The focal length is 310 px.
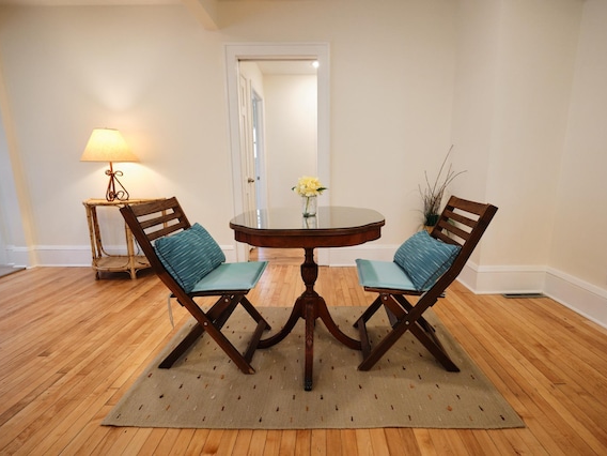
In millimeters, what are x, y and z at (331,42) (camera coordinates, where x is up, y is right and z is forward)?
(1779, 275, 2925)

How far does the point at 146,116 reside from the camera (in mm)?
3123

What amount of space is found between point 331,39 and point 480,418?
10.3 ft

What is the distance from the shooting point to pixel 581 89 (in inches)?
84.6

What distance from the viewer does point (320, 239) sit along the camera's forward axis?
1.43 m

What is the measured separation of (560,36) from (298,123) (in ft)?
11.1

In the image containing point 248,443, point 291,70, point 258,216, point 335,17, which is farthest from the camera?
point 291,70

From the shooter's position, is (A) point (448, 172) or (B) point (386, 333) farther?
(A) point (448, 172)

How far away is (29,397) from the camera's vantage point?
1.51 m

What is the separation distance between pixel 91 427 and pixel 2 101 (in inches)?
134

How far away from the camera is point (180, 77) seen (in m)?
3.04

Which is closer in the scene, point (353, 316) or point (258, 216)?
point (258, 216)

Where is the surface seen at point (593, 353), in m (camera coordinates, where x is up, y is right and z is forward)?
(-0.72, 1.65, 1.68)

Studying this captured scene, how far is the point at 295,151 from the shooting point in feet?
16.4

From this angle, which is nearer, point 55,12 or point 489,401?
point 489,401

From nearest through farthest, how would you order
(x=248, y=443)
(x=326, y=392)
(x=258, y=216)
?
(x=248, y=443) → (x=326, y=392) → (x=258, y=216)

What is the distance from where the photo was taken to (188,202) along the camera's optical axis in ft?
10.8

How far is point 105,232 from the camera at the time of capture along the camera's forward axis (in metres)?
3.40

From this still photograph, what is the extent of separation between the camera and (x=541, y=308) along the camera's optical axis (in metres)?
2.23

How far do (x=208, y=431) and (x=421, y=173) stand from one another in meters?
2.84

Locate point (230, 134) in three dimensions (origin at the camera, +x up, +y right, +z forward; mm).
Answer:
(945, -736, 3123)

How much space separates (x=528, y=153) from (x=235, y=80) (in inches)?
105

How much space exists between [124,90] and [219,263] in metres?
2.33
